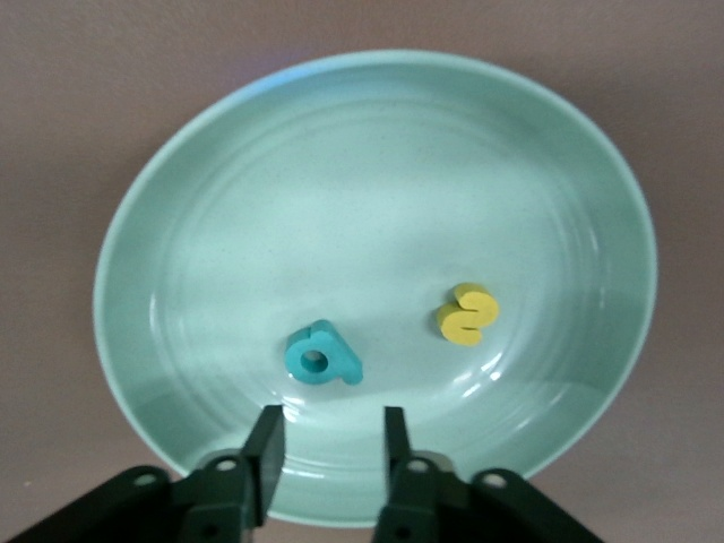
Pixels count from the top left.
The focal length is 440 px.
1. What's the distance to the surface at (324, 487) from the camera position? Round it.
8 inches
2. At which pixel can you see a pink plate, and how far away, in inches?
There isn't a pink plate in this view.
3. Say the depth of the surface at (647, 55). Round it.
6 inches
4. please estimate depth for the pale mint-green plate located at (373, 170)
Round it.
6 inches
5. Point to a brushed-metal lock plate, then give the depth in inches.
I'd need a view that shows the brushed-metal lock plate, and this one doesn't.
